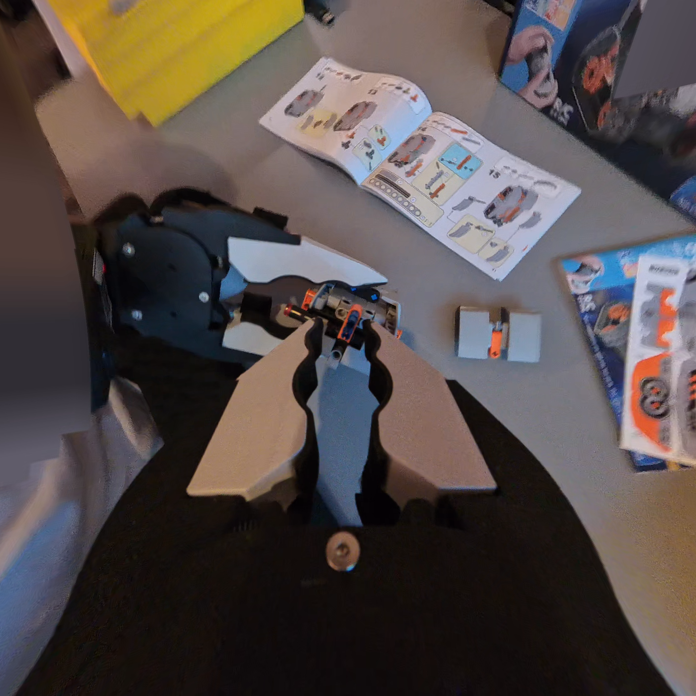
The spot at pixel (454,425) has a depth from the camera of 0.079 m.
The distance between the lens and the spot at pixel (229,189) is 0.362 m.
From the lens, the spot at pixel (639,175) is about 0.273 m away.
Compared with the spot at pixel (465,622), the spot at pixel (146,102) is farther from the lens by 0.340 m.
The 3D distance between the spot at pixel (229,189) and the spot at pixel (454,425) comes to 0.398 m.
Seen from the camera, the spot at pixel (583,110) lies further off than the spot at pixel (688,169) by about 0.039 m.
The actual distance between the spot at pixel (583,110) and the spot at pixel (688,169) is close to 0.106 m.
